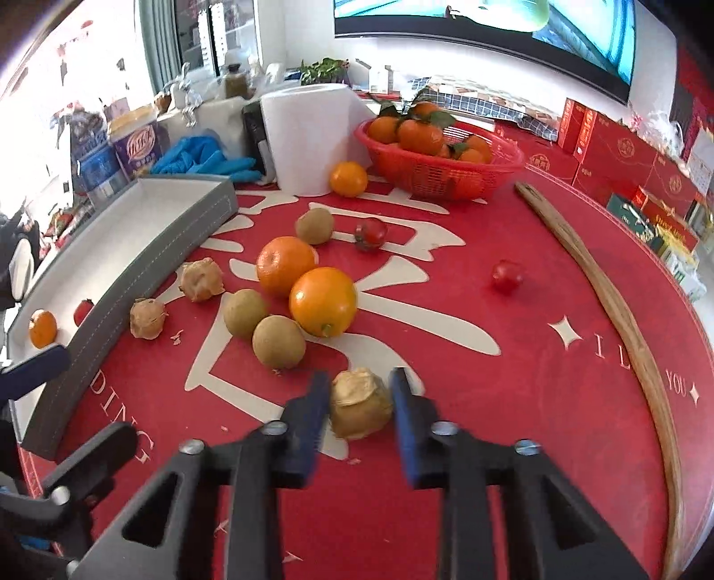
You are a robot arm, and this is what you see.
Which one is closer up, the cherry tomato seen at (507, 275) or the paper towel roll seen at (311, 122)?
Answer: the cherry tomato
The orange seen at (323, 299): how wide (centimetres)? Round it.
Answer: 3 centimetres
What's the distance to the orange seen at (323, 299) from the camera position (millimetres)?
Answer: 125 millimetres
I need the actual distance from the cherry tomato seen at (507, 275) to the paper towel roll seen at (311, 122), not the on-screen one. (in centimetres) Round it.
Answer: 19 centimetres
